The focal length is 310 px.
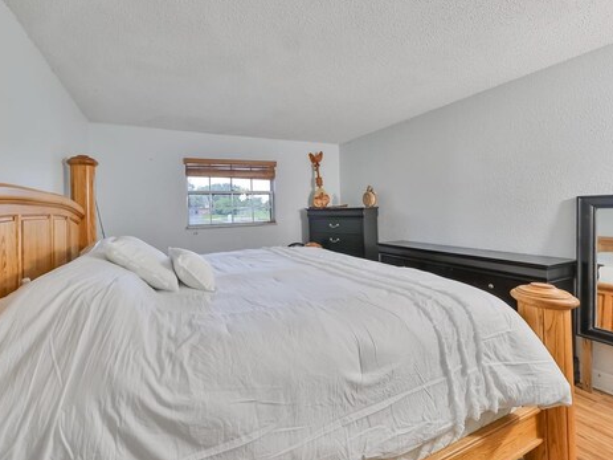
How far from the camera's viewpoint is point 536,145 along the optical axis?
2.45 metres

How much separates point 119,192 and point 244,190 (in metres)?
1.43

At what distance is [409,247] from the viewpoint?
3.05 meters

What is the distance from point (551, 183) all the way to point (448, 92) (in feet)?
3.51

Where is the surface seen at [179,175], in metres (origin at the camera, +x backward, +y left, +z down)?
(-3.40, 1.49, -0.64)

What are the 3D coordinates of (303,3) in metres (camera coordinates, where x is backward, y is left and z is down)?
(-1.41, 0.02, -1.10)

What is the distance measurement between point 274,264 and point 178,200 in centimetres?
200

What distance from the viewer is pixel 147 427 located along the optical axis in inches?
26.7

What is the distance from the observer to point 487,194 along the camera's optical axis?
2788mm

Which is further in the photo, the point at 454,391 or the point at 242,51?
the point at 242,51

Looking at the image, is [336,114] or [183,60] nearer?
[183,60]

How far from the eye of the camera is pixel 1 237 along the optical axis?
3.19ft

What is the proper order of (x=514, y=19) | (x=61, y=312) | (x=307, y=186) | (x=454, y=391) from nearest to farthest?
(x=61, y=312), (x=454, y=391), (x=514, y=19), (x=307, y=186)

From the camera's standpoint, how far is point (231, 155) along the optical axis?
3692 millimetres

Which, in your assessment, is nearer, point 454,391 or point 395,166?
point 454,391

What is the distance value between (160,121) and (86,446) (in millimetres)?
3047

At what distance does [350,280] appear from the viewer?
1.55 m

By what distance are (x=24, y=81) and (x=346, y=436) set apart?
207 cm

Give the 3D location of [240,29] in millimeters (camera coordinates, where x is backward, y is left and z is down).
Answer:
(-1572, 368, -1092)

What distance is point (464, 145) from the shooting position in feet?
9.59

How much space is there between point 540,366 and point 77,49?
2709mm

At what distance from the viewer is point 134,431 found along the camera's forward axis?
0.66 m

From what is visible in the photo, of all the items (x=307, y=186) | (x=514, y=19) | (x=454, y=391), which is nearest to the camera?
(x=454, y=391)
